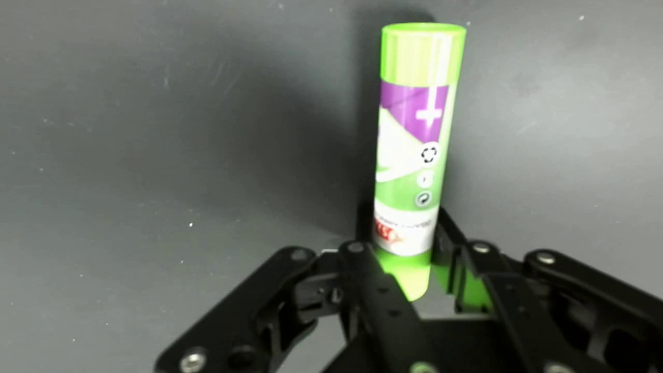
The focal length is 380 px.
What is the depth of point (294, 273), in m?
0.111
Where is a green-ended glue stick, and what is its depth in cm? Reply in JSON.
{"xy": [422, 45], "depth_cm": 11.4}
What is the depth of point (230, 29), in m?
0.133
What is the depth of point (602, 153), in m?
0.160
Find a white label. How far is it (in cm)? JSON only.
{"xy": [404, 228], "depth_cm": 14.4}
